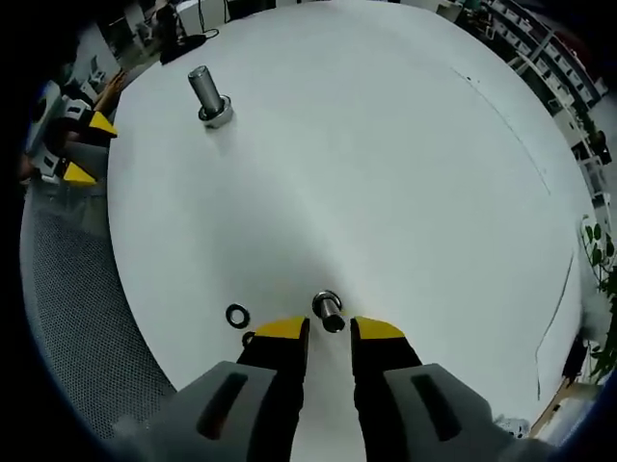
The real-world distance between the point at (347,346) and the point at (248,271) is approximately 9.2 centimeters.
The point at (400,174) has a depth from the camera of 16.2 centimeters.
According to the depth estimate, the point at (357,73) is 19.5 centimeters from the camera.
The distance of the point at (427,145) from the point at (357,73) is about 12.8 centimeters.
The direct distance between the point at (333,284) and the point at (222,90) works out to 25.2 centimeters.
